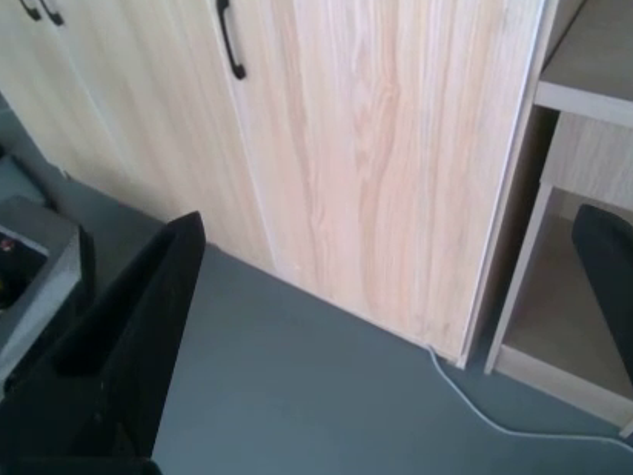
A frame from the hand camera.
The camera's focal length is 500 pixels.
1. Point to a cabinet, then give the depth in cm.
(371, 116), 64.0 centimeters
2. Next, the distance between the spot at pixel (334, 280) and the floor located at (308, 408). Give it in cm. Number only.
24.7
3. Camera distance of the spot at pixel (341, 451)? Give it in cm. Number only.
90.1
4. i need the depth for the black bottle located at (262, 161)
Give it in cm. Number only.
not in the image
